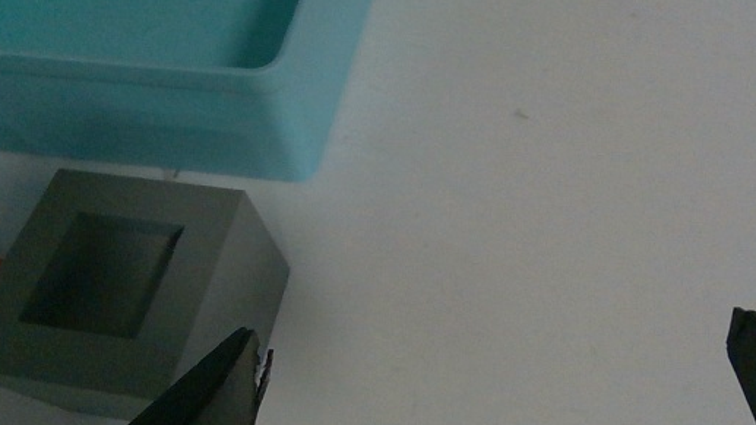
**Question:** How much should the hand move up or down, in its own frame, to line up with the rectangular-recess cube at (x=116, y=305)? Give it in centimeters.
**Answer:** down 8.2

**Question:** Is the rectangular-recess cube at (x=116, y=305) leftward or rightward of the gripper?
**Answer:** left

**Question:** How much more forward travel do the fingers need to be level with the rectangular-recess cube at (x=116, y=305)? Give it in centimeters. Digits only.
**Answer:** 10.4

